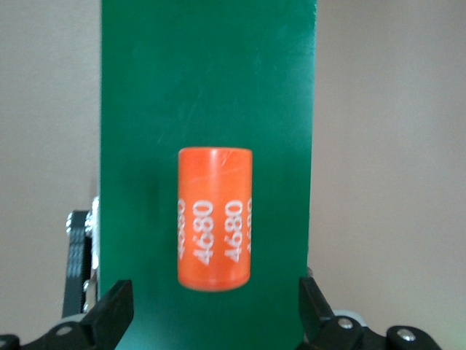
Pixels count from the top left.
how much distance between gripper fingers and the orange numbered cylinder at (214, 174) 0.065 meters
